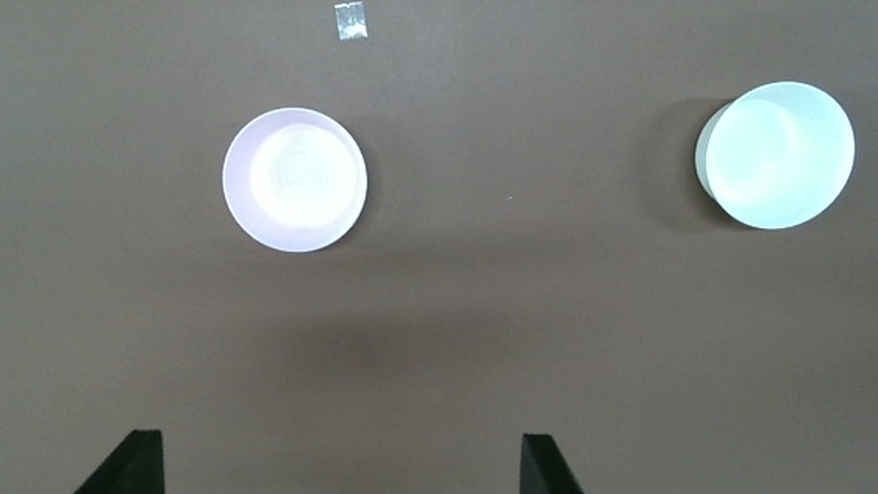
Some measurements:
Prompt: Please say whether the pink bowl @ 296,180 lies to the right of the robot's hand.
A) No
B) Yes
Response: A)

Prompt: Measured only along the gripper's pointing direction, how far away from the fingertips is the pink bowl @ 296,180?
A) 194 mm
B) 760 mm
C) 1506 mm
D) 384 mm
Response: D)

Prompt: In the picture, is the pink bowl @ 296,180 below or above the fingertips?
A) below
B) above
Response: B)

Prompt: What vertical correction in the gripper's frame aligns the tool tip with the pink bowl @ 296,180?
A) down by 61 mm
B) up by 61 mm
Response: B)

